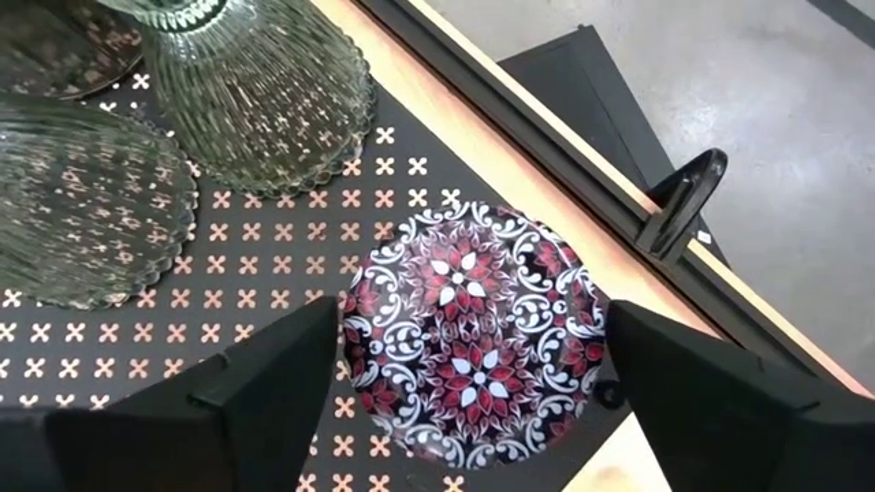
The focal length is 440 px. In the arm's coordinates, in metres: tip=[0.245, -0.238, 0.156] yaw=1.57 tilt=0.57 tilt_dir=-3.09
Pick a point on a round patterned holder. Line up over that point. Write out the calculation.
Round patterned holder: at (475, 306)
Where the gripper would land: (478, 318)
Error right in the picture ≈ -0.002 m
Error up in the picture ≈ 0.003 m
Picture right, in the arm's axes = (cos(yaw), sin(yaw)) = (cos(1.57), sin(1.57)) = (0.001, 1.000)
Picture up, in the arm's axes = (-sin(yaw), cos(yaw)) = (-1.000, 0.001)
Move = error right * picture right + error up * picture up = -0.002 * (0.001, 1.000) + 0.003 * (-1.000, 0.001) = (-0.003, -0.002) m
Goal = tip + move = (0.245, -0.238) + (-0.003, -0.002) = (0.242, -0.240) m
Distance to move = sqrt((-0.003)^2 + (-0.002)^2) = 0.004 m
Lined up already (within 0.02 m)? 0.004 < 0.02, so yes
